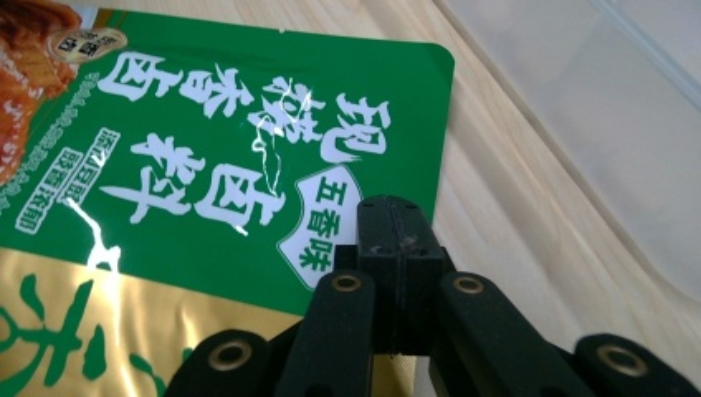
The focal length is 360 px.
farther of the point at (232, 285) and the point at (172, 62) = point at (172, 62)
the point at (172, 62) → the point at (399, 282) length (centimetres) = 11.2
closer: the point at (242, 199) or the point at (399, 282) = point at (399, 282)
the point at (303, 225) depth from viewpoint (centimetres) = 10.7
the point at (300, 214) distance from lens (centimetres) = 10.9
the point at (435, 70) camera range (centimetres) = 12.6
